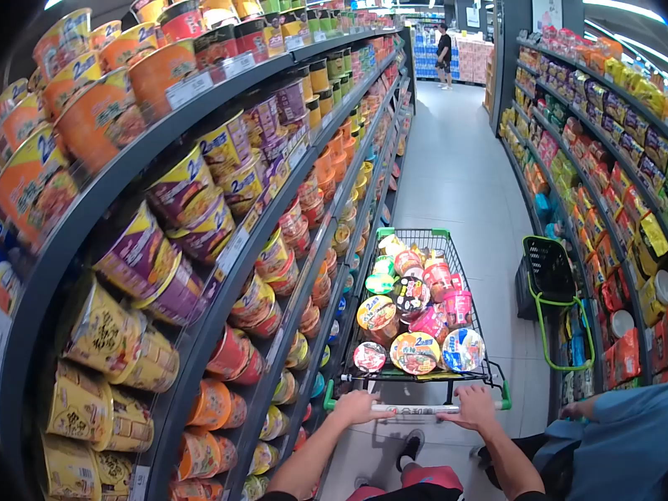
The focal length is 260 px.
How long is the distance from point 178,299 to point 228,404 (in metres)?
0.294

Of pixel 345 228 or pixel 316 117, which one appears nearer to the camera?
pixel 316 117

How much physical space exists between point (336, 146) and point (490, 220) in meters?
1.881

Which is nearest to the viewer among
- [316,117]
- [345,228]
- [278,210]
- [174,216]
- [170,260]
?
[170,260]

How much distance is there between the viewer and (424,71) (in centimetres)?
409.8

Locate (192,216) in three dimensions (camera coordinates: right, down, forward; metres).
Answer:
(-0.246, -0.060, 0.397)

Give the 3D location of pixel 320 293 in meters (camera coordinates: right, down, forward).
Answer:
(-0.052, 0.159, 0.949)

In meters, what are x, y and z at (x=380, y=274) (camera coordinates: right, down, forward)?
(0.183, 0.093, 1.002)

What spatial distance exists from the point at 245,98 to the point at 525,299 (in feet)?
5.904

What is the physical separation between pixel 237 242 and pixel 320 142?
0.442m

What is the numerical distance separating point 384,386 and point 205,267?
1.345 m

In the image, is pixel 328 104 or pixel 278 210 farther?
pixel 328 104

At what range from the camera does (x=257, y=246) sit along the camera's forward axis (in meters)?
0.531

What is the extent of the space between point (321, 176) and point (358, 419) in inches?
30.58

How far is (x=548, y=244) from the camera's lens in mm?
1429

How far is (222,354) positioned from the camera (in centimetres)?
47.2

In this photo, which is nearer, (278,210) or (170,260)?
(170,260)

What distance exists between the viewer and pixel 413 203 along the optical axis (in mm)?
2244

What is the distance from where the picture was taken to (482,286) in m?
1.675

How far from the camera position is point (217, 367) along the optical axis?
466mm

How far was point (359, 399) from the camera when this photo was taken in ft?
1.824

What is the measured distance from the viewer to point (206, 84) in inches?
12.95

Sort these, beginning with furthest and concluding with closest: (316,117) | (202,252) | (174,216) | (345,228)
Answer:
(345,228), (316,117), (202,252), (174,216)
